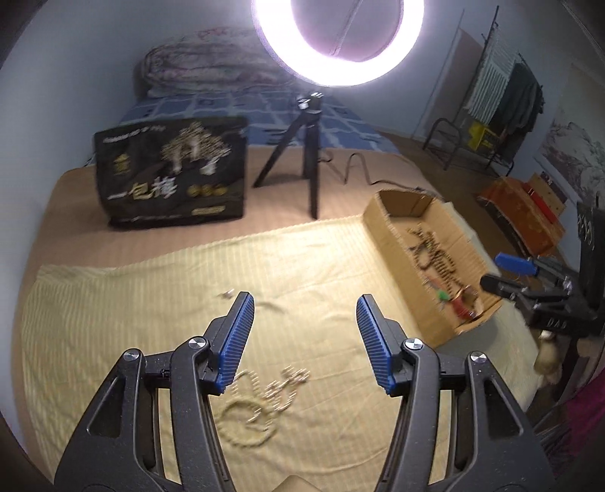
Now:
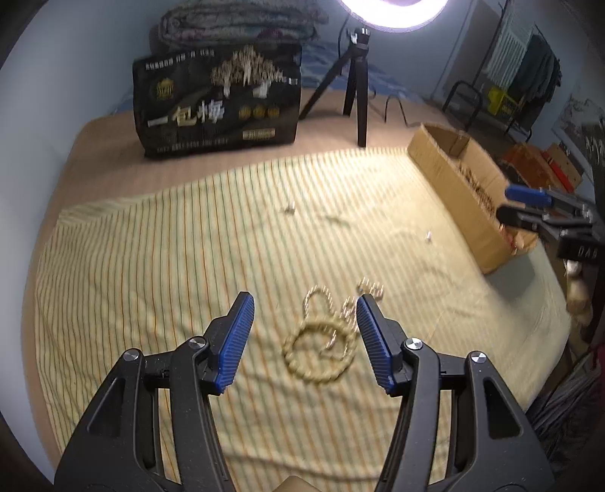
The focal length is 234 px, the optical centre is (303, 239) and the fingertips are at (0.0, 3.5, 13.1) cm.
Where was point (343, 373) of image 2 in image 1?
[266, 441]
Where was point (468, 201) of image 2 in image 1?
[414, 279]
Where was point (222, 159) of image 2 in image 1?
[175, 234]
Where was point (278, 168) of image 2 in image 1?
[223, 249]
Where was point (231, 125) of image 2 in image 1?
[183, 200]
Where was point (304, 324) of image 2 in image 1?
[232, 400]
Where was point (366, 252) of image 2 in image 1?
[296, 338]
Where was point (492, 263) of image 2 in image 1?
[440, 339]
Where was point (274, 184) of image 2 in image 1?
[216, 266]
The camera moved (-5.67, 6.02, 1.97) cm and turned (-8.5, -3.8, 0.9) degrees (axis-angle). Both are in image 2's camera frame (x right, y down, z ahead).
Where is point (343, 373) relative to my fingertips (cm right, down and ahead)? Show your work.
In image 1: (266, 441)
Lens distortion: too large to triangulate
Depth ≈ 17.5 cm
Right of the camera ≈ 3.5 cm
Down from the camera ≈ 11.6 cm
From the fingertips = (right, down, depth) - fingertips = (3.5, 11.6, 17.5) - (0.0, 3.5, 13.1) = (3.5, 8.1, 4.4) cm
Would closing now pinch that exact spot? no
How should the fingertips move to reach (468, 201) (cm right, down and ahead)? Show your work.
In image 1: (414, 279)
Lens distortion: too large to triangulate
Depth ≈ 25.2 cm
Right of the camera ≈ 22.1 cm
Down from the camera ≈ -5.0 cm
From the fingertips = (right, down, depth) - fingertips = (22.1, -5.0, 25.2) - (0.0, 3.5, 13.1) = (22.1, -8.5, 12.1) cm
Would closing now pinch that exact spot? no
